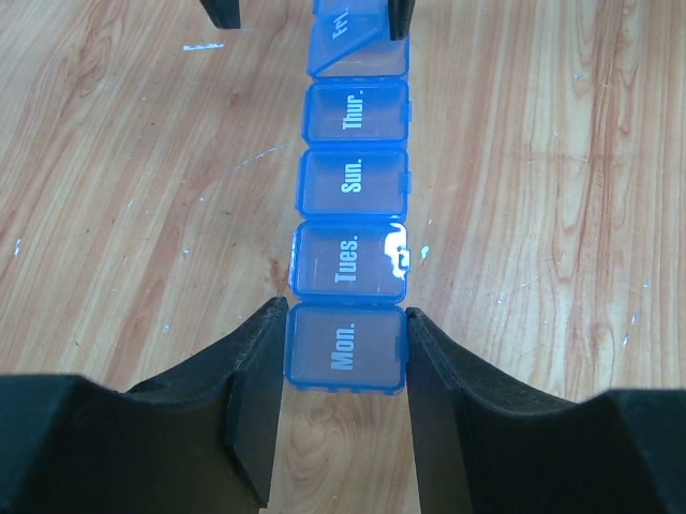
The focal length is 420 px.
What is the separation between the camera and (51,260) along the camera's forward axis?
22.0cm

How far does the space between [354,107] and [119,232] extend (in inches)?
5.78

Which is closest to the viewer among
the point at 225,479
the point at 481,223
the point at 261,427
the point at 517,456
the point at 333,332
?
the point at 517,456

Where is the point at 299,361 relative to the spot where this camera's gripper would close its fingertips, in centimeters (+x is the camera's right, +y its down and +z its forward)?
(-1.5, 1.3, -1.7)

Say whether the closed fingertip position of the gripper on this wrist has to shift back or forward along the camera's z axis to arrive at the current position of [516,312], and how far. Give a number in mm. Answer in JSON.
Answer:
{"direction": "forward", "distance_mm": 35}

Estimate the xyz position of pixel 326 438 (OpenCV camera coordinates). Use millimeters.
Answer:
(-10, 76, 178)

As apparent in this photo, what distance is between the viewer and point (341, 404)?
7.14 inches

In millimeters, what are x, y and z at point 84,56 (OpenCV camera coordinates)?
(-169, -130, 263)

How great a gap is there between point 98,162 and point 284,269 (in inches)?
5.16

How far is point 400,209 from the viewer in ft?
0.47

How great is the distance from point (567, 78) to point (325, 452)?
220mm

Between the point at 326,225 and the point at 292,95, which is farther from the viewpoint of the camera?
the point at 292,95

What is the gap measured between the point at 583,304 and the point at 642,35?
15.4 cm

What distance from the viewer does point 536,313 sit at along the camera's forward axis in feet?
0.60

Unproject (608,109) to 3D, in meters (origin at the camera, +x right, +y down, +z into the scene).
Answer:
(0.131, -0.077, 0.209)

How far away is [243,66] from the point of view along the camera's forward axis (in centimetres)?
24.5

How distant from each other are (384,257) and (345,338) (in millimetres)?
29

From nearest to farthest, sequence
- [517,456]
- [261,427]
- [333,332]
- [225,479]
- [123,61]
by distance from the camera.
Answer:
[517,456], [225,479], [261,427], [333,332], [123,61]

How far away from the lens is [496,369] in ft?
0.29

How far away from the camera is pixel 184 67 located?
25.0 cm

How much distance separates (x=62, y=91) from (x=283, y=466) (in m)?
0.26

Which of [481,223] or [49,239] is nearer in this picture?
[481,223]

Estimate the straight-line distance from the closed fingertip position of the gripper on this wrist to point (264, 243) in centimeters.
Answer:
7.7

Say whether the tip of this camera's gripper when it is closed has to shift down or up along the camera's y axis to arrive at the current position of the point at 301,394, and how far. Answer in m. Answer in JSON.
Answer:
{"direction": "down", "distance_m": 0.041}

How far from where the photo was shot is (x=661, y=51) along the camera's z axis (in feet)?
0.71

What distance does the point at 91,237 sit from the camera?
22.1 cm

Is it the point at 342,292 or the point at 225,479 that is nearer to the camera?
the point at 225,479
